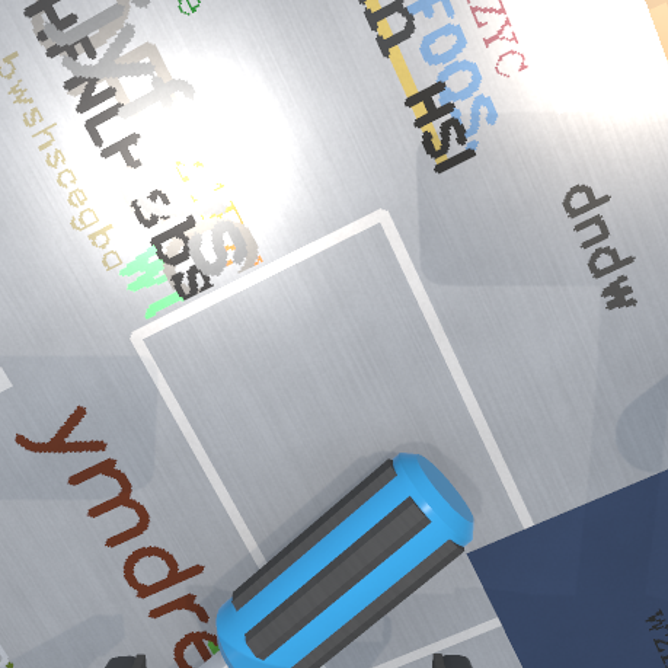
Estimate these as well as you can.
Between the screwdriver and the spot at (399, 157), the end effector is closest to the screwdriver.
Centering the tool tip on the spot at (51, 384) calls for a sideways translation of 0.063 m to the left.
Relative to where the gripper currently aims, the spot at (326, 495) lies 0.008 m to the right and 0.025 m up.
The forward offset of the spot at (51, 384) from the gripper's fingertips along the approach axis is 0.038 m.
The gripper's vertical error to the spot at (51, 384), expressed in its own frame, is 0.055 m up.
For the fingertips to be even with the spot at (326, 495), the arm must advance 0.035 m.
